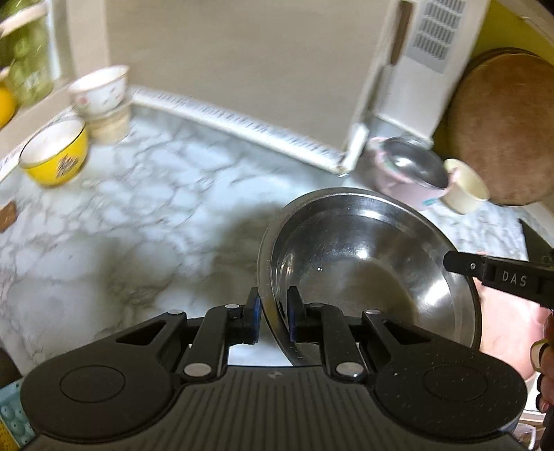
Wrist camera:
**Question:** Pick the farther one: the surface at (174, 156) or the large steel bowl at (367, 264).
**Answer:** surface at (174, 156)

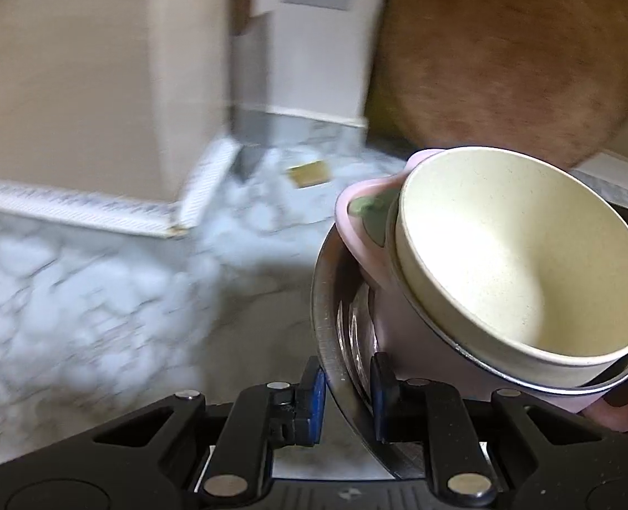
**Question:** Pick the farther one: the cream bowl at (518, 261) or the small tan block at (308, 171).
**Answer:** small tan block

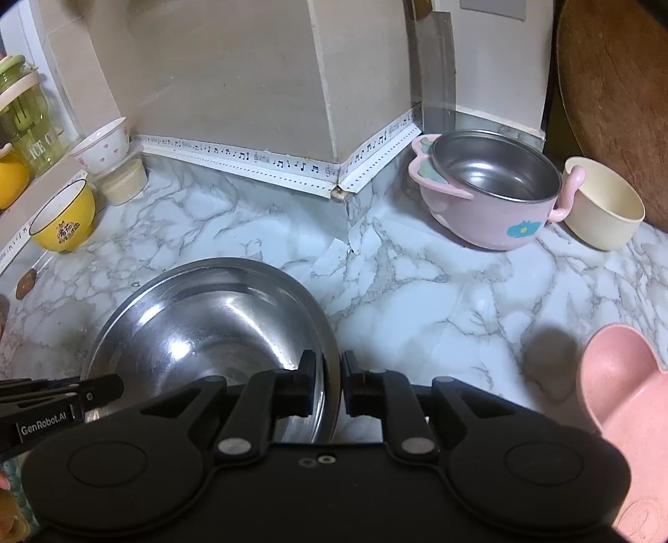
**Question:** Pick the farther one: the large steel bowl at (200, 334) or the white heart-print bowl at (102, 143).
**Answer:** white heart-print bowl

